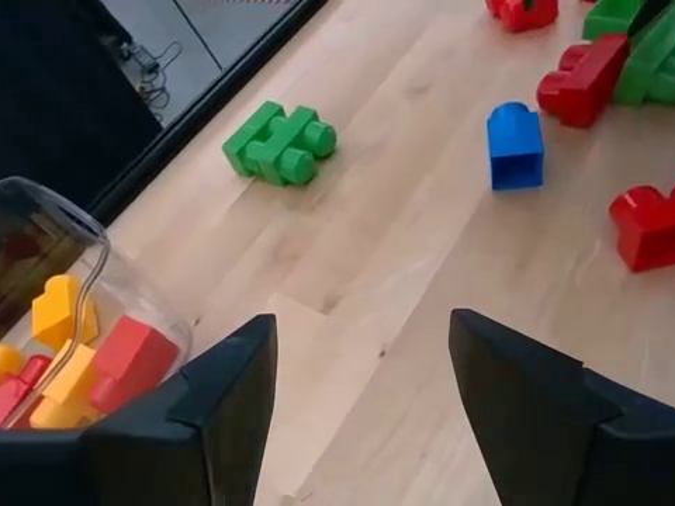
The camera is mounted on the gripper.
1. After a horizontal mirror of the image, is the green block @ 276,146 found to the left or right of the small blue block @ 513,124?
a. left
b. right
b. right
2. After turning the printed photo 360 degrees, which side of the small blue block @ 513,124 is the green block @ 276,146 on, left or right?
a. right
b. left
b. left
